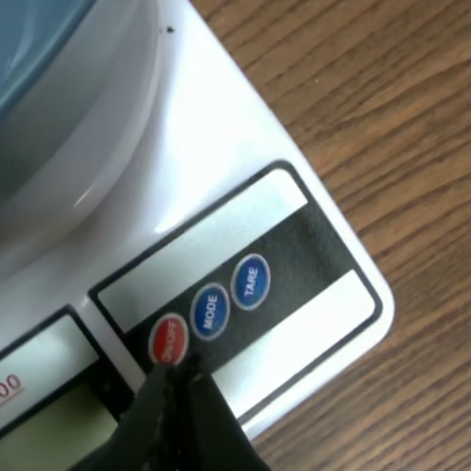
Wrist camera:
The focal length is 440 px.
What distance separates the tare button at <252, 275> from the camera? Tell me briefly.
Roughly 125 millimeters.
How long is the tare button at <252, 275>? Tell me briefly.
Approximately 15 millimeters.
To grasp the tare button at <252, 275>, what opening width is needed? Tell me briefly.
Approximately 11 millimeters.
